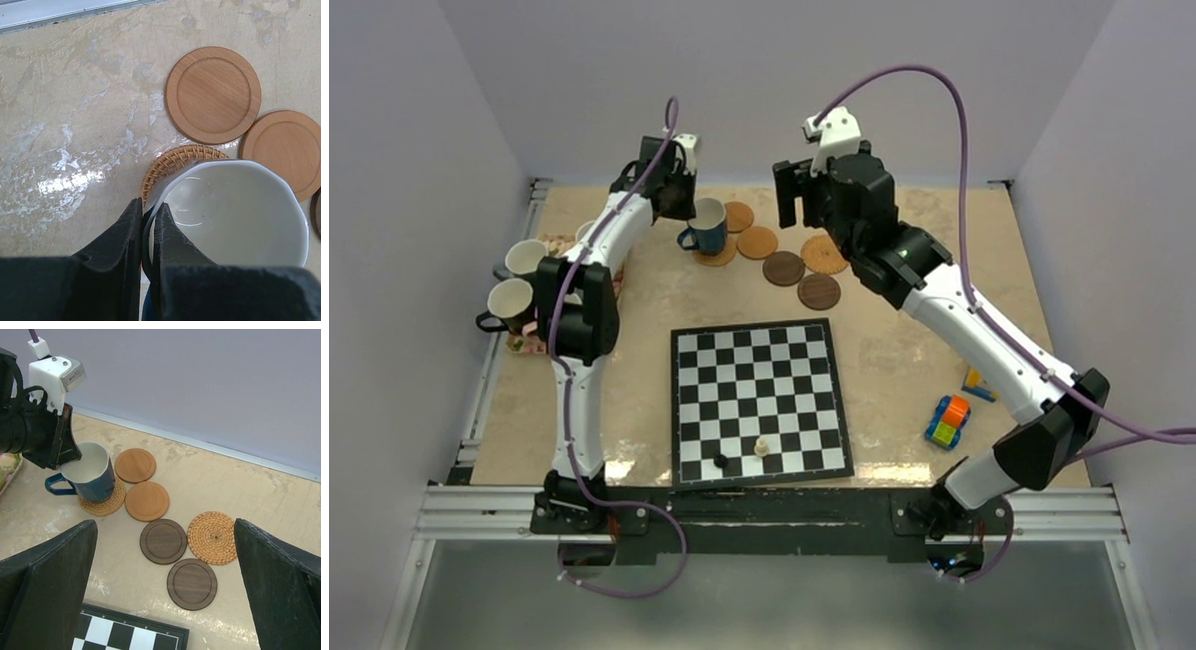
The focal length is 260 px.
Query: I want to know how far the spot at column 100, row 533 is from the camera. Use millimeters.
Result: 513 mm
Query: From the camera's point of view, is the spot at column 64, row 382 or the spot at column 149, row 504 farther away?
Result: The spot at column 149, row 504
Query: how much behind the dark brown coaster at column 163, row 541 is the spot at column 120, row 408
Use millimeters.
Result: 148 mm
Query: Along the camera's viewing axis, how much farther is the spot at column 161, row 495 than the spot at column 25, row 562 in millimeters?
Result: 463 mm
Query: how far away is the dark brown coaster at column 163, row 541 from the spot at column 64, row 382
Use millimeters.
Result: 314 mm
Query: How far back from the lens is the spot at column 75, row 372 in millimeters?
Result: 348 mm
